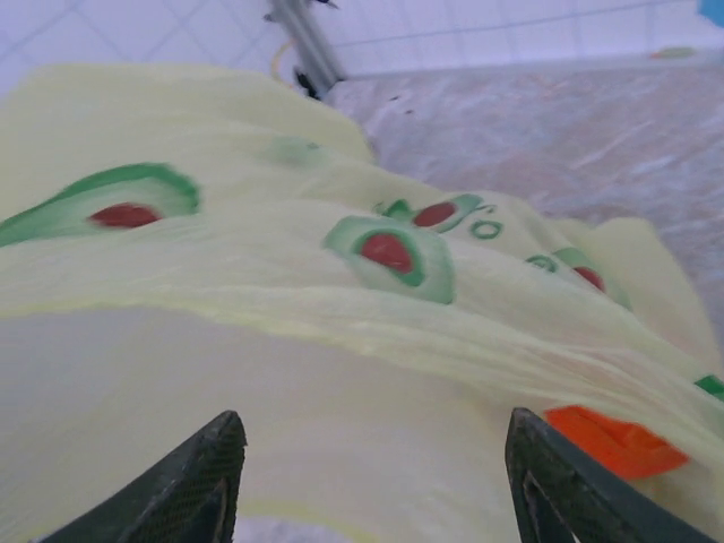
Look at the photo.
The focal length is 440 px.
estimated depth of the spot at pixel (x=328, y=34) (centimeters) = 70.3
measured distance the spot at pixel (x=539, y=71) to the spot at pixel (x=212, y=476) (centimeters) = 54.0
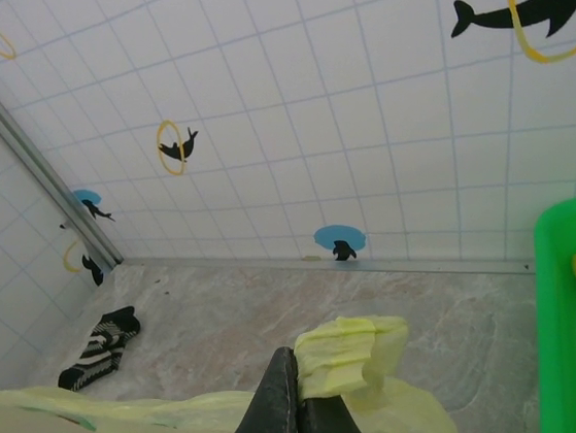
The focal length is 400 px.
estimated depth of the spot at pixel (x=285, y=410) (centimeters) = 6.4
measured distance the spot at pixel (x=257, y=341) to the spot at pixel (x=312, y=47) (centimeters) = 41.3
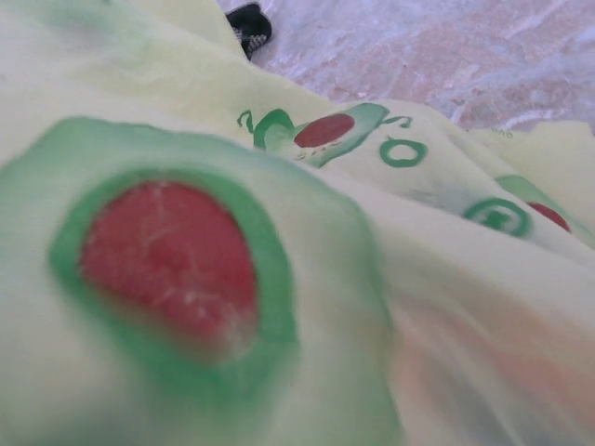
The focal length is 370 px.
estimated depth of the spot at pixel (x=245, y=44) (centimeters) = 40.3
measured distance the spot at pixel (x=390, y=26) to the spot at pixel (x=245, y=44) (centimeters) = 16.0
